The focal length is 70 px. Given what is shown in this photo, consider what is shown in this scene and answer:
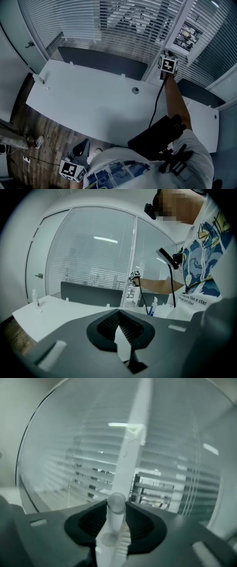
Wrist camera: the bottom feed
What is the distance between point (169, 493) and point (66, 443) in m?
0.33

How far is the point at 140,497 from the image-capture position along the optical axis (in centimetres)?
13.7

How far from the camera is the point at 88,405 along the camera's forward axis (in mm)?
179

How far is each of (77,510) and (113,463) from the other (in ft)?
0.38

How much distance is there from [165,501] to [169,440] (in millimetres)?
134

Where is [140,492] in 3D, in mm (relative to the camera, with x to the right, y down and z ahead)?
(45, 42, 138)

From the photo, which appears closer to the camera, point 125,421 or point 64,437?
point 125,421

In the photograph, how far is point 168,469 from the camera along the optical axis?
0.425 ft

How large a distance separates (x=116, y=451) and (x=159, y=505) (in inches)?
5.91

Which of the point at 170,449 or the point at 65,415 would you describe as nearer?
the point at 170,449

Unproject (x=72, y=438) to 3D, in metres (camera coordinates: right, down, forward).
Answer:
(-0.154, -0.112, 0.188)

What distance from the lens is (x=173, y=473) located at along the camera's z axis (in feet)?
0.42

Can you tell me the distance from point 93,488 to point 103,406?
10.06 inches

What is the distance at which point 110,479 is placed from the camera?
0.15 metres

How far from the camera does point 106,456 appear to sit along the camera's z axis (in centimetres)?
15.9

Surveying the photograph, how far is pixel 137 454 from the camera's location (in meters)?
0.13

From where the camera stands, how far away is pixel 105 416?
16.3 cm

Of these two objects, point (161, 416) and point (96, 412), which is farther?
point (96, 412)

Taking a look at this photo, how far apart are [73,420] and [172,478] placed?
0.35m

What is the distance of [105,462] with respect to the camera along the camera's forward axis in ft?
0.53

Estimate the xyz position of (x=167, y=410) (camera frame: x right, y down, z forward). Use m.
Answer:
(0.144, -0.174, 0.128)
